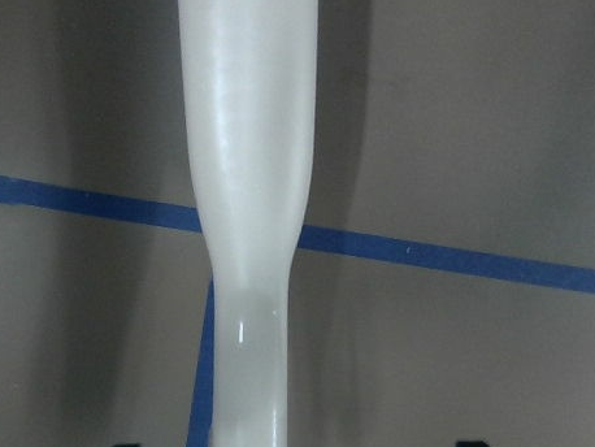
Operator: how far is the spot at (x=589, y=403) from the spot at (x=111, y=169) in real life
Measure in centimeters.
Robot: around 22.2 centimeters
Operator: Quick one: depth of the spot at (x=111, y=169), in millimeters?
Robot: around 228 millimeters
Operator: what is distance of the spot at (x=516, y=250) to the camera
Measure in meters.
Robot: around 0.242 meters
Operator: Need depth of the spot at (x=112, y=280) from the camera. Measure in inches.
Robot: around 9.5 inches
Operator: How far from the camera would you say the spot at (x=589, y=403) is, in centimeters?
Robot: around 26.2 centimeters
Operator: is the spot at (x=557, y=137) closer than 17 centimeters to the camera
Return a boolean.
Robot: false
